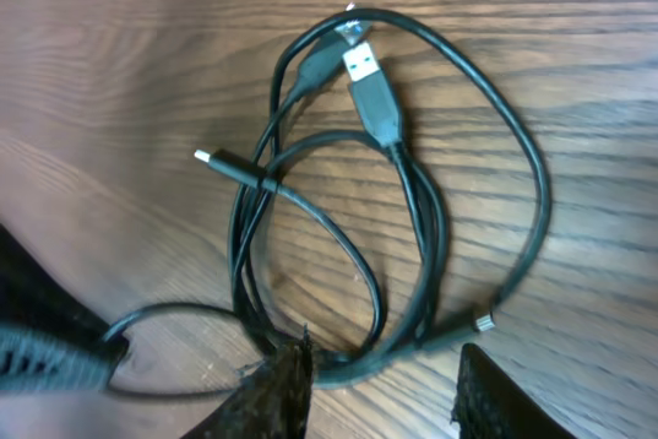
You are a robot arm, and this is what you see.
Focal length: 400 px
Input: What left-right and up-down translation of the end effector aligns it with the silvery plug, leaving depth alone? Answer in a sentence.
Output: Relative to where the gripper currently aims, the silvery plug lies 0.013 m left and 0.062 m up.
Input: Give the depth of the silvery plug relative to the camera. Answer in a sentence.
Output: From where the picture was taken, the silvery plug is about 0.161 m away.
